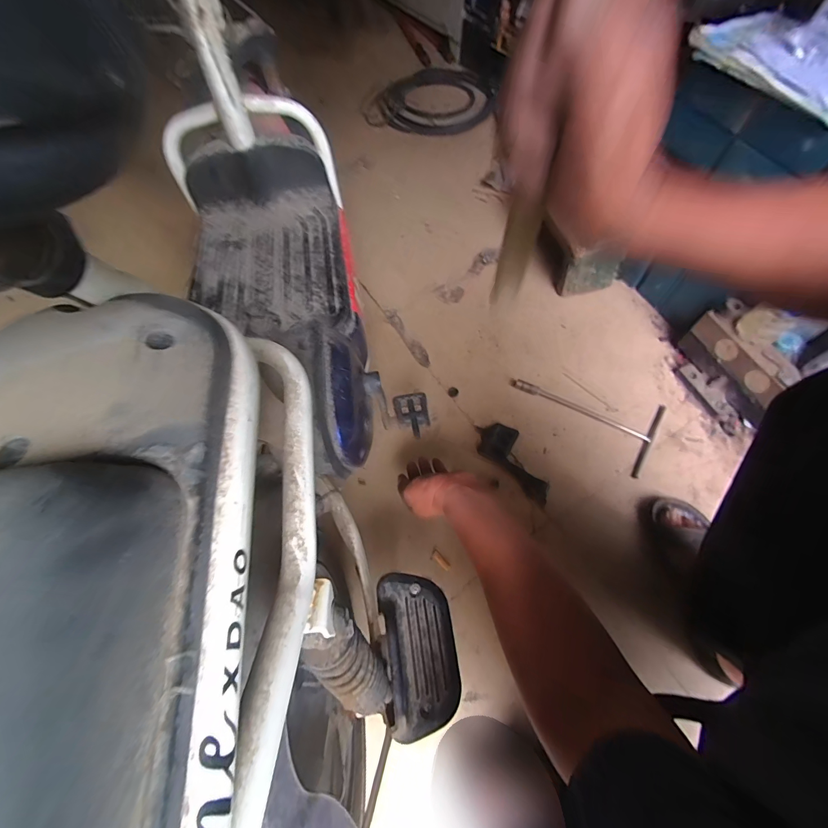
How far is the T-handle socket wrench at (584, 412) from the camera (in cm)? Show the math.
Edges: (508, 383), (665, 411)
Actual size across the line of sight ≈ 33.8 cm
Size in pixels = sqrt((665 - 508)^2 + (411 - 383)^2) = 159 px
Focal length ≈ 370 px
Depth = focal length * actual size / size in pixels = 370 * 33.8 / 159 = 78.7 cm
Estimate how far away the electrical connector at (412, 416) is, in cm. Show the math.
Edges: (416, 392), (416, 438)
Actual size across the line of sight ≈ 7.6 cm
Size in pixels = 438 - 392 = 46 px
Depth = focal length * actual size / size in pixels = 370 * 7.6 / 46 = 61.1 cm
